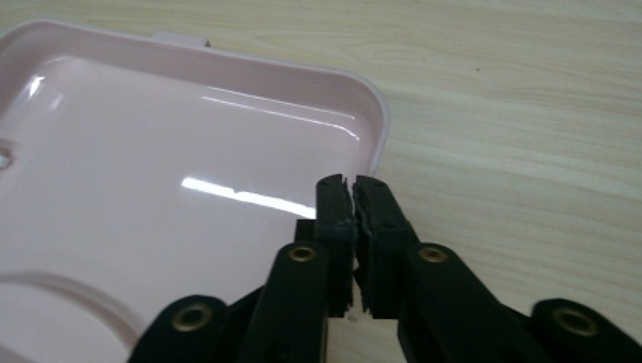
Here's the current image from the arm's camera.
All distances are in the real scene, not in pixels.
Going straight from the spot at pixel (x=506, y=52) to the spot at pixel (x=560, y=158) covers 81 mm.
Going straight from the spot at pixel (x=459, y=292) to the spot at pixel (x=311, y=52) covers 233 mm.
Going straight from the spot at pixel (x=547, y=138) to the spot at pixel (x=520, y=224) covers 59 mm.
The z-distance from the camera to the spot at pixel (x=560, y=158) is 205 mm.
In camera coordinates, the spot at pixel (x=538, y=80) has a depth of 218 mm.
Checking the spot at pixel (x=311, y=52) against the spot at pixel (x=459, y=292), the one with less depth is the spot at pixel (x=459, y=292).
The spot at pixel (x=547, y=138) appears at a camera distance of 209 mm.
From where the picture was taken, the spot at pixel (x=520, y=224) is about 201 mm away.
